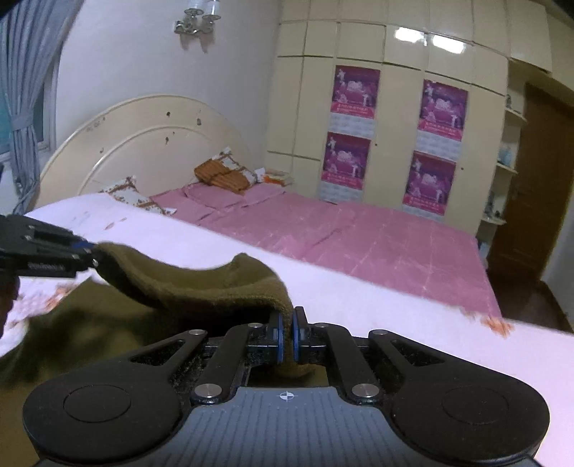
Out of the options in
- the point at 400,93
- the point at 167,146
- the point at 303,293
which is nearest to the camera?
the point at 303,293

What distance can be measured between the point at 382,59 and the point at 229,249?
198.5 centimetres

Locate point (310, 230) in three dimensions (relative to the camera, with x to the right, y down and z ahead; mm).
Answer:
(107, -85, 1336)

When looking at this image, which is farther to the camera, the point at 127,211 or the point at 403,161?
the point at 403,161

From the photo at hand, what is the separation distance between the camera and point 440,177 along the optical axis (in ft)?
5.852

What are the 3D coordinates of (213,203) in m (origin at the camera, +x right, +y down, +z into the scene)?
(-0.441, -0.253, 1.502)

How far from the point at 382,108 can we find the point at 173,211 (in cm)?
166.6

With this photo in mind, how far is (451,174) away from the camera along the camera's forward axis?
172.4 cm

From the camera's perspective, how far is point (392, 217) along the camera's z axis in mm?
1580

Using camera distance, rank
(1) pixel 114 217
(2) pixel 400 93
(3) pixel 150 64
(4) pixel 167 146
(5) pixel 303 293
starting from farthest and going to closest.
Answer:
(2) pixel 400 93
(4) pixel 167 146
(3) pixel 150 64
(1) pixel 114 217
(5) pixel 303 293

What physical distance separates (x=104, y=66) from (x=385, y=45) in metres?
1.905

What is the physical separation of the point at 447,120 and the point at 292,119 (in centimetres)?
127.7

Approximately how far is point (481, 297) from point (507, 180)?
5.172ft

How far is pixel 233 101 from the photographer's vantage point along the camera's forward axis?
5.656ft

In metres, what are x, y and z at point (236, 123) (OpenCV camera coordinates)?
(-0.396, -0.935, 1.841)

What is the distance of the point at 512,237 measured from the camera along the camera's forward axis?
1.824 metres

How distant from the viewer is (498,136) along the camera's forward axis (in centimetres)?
140.6

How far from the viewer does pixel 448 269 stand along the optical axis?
107.0 cm

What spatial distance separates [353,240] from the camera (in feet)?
4.119

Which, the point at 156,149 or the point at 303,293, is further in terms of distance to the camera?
the point at 156,149

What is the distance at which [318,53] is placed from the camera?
1772 millimetres

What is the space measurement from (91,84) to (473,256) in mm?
2116
